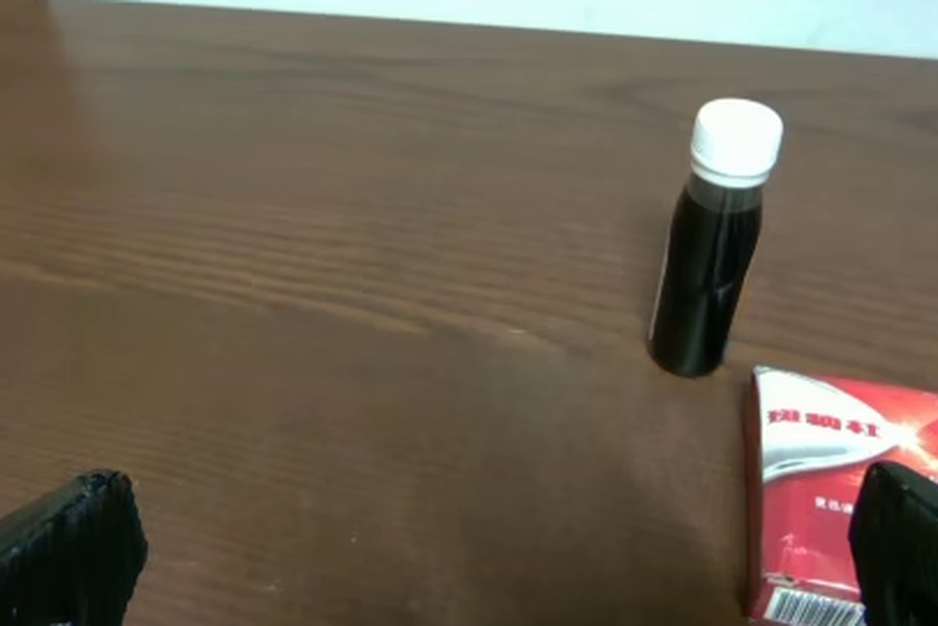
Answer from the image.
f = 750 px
The span of the bottle from edge to edge is 3 centimetres.
As the crow flies, the red box located at column 830, row 423 to the bottle located at column 738, row 125 is 11 centimetres.
